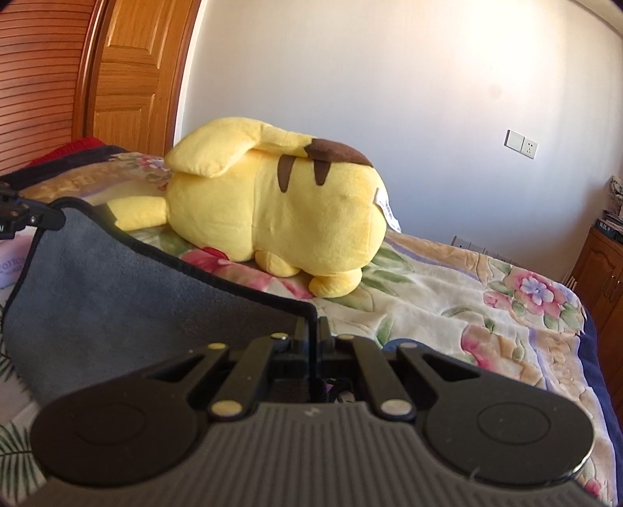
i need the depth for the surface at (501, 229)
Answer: It's 121.2 cm away.
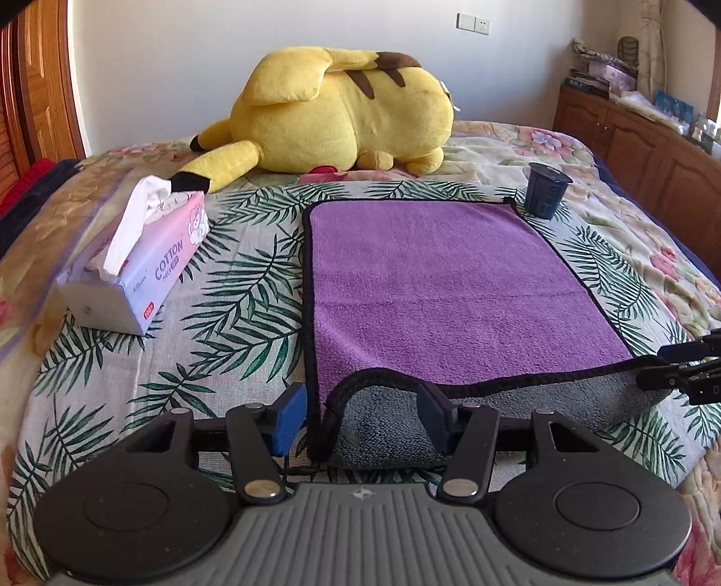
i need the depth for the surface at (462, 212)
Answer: It's 39.5 cm away.
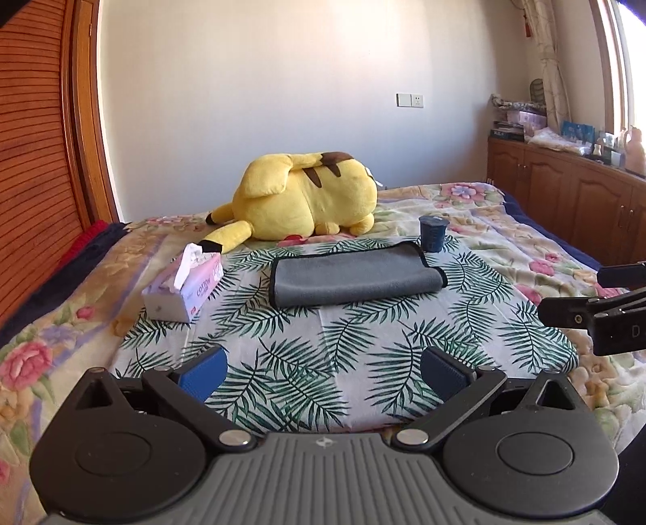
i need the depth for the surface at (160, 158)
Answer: It's 154.5 cm away.
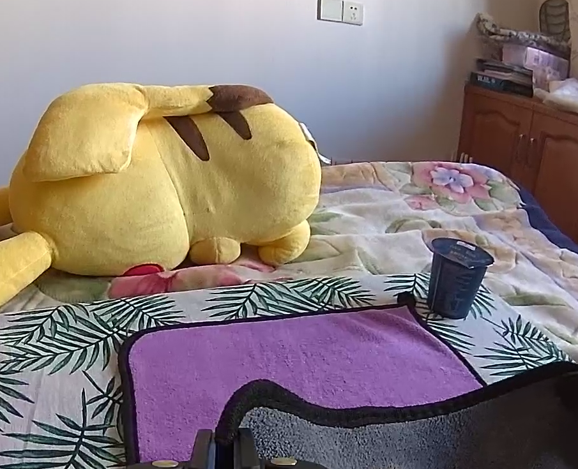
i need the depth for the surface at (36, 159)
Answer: It's 43.5 cm away.
